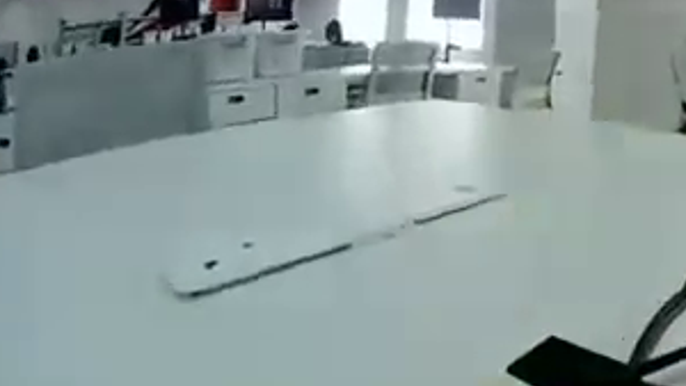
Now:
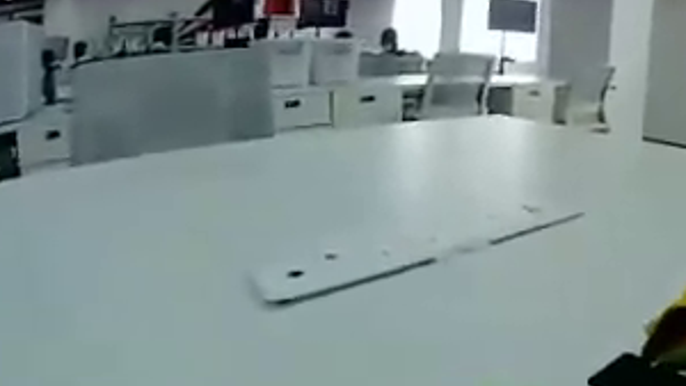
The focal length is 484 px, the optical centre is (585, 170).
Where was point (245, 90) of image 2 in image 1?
[184, 84]
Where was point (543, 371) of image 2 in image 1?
[463, 358]
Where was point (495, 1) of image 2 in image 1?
out of view
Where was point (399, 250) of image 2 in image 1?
[323, 236]
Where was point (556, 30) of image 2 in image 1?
[502, 17]
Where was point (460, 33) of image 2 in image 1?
[406, 22]
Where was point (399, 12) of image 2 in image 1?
[343, 3]
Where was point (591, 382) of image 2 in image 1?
[514, 368]
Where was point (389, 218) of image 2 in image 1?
[317, 205]
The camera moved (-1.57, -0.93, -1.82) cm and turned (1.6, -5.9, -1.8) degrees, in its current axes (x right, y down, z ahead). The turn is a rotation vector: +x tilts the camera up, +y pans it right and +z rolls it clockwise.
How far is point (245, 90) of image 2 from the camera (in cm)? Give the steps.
Same point in image 1: (184, 84)
Lens distortion: too large to triangulate
Depth by eye ≈ 73.9 cm
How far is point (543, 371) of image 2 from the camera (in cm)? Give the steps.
Same point in image 1: (463, 358)
Lens distortion: too large to triangulate
Depth by eye ≈ 21.7 cm
